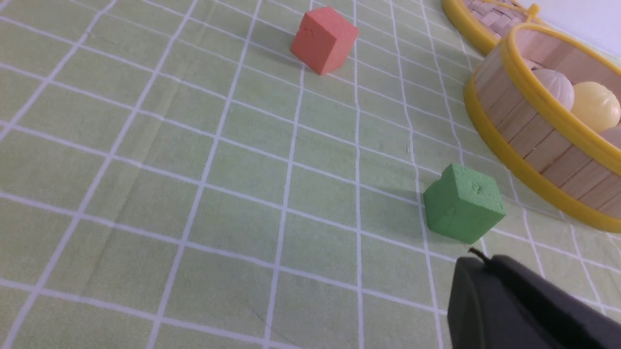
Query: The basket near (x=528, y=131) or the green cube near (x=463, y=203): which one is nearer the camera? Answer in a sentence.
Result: Of the basket near (x=528, y=131) and the green cube near (x=463, y=203), the lower depth value goes to the green cube.
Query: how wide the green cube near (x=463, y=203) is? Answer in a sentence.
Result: For the green cube near (x=463, y=203), the width is 2.0 in.
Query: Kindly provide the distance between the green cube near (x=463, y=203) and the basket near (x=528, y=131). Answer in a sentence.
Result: The estimated distance from the basket near (x=528, y=131) to the green cube near (x=463, y=203) is 5.5 in.
